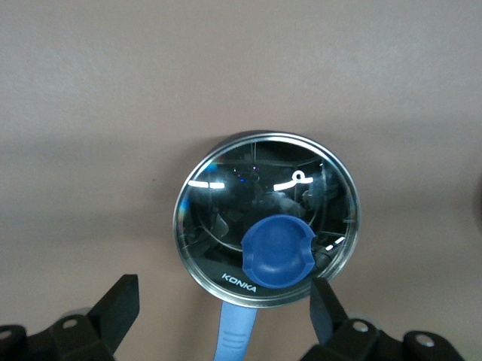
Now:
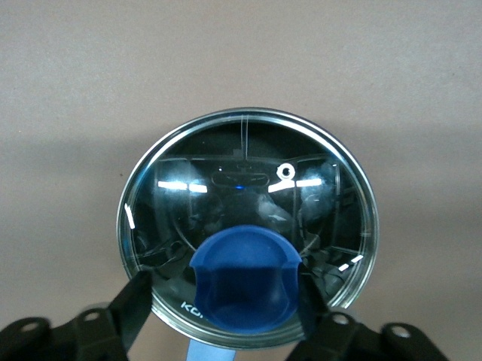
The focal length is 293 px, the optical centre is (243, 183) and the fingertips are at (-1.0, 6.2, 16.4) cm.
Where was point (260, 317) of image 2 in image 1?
[287, 276]
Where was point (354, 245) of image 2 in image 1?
[338, 228]
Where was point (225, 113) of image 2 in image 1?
[250, 138]
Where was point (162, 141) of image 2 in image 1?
[206, 160]
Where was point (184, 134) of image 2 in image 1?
[220, 153]
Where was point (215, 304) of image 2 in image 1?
[256, 269]
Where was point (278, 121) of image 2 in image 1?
[285, 140]
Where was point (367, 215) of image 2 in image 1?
[353, 205]
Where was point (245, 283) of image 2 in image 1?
[277, 253]
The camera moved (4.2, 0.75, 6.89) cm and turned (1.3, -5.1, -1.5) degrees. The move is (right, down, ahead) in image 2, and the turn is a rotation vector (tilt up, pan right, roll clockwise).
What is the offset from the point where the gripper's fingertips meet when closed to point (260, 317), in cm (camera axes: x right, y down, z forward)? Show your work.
Match in image 1: (287, 276)
Lens distortion: small
Without the rotation = (287, 276) rotated by (-1.3, 5.1, 1.5) degrees = (312, 287)
Disparity in x = 312 − 260 = 52 px
Pixels from centre = 312 − 243 = 69 px
Depth = (focal length × move right − pixels from centre × move ahead) ÷ disparity = (293 × 4.2 − 69 × 6.89) ÷ 52 = (1230.6 − 475.41) ÷ 52 = 755.19 ÷ 52 = 14.5 cm
Right of the camera = (x − centre x) × depth ÷ focal length = (260 − 243) × 14.5 ÷ 293 = 0.8 cm
Down from the camera = (y − centre y) × depth ÷ focal length = (317 − 183) × 14.5 ÷ 293 = 6.6 cm
From the fingertips = (right, down, depth) − fingertips = (0.8, 6.6, 14.5) − (-1.0, 6.2, 16.4) = (1.8, 0.4, -1.9) cm
If I closed now, would that point be between the fingertips? yes
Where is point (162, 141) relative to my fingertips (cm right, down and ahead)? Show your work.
Match in image 1: (206, 160)
Lens distortion: small
Without the rotation = (206, 160) rotated by (-1.3, 5.1, 1.5) degrees = (233, 166)
Disparity in x = 233 − 162 = 71 px
Pixels from centre = 233 − 243 = -10 px
Depth = (focal length × move right − pixels from centre × move ahead) ÷ disparity = (293 × 4.2 − (-10) × 6.89) ÷ 71 = (1230.6 − (-68.9)) ÷ 71 = 1299.5 ÷ 71 = 18.3 cm
Right of the camera = (x − centre x) × depth ÷ focal length = (162 − 243) × 18.3 ÷ 293 = -5.1 cm
Down from the camera = (y − centre y) × depth ÷ focal length = (141 − 183) × 18.3 ÷ 293 = -2.6 cm
From the fingertips = (right, down, depth) − fingertips = (-5.1, -2.6, 18.3) − (-1.0, 6.2, 16.4) = (-4.1, -8.8, 1.9) cm
If I closed now, would that point be between the fingertips? no
